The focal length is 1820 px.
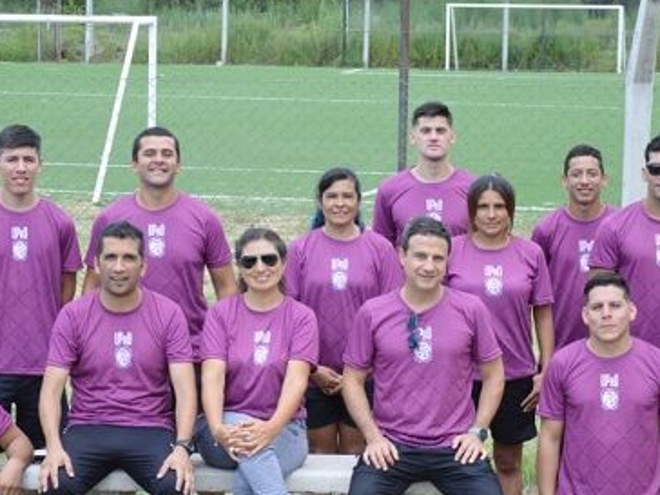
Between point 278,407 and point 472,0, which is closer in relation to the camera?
point 278,407

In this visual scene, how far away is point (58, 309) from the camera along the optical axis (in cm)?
712

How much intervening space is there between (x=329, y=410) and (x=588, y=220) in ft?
4.28

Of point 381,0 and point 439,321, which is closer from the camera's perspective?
point 439,321

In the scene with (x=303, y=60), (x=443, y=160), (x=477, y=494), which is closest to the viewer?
(x=477, y=494)

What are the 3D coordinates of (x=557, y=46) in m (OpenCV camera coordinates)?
(4.61, -4.08, 36.95)

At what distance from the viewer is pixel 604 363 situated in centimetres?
652

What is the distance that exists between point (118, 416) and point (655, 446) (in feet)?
6.32

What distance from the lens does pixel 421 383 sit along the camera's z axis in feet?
21.1

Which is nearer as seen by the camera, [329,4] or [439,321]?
[439,321]

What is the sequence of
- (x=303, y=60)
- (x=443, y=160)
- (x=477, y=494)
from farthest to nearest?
(x=303, y=60), (x=443, y=160), (x=477, y=494)

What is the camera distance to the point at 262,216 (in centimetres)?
1603

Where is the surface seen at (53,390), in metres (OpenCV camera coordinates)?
(-0.98, 0.51, 6.44)

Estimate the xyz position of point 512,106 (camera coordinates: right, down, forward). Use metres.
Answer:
(2.83, -2.20, 28.31)

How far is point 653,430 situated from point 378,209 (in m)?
1.63

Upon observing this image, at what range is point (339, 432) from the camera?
7.23 meters

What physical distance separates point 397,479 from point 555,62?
31019mm

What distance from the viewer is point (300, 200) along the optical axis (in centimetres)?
1750

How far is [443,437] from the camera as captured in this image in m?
6.40

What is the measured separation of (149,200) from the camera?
7.07m

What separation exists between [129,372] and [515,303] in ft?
4.95

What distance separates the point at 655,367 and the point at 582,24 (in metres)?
32.0

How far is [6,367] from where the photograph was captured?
7.03 m
